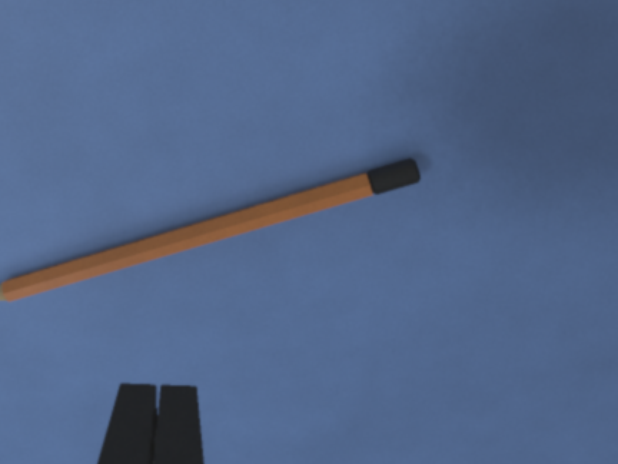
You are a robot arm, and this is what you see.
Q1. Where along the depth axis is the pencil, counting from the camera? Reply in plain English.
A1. Maybe 0.224 m.

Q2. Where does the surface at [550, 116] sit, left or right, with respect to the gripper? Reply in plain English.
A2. Hmm, right.

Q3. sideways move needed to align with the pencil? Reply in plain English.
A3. It comes to 0.006 m right.

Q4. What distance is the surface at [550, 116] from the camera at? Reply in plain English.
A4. About 0.212 m.

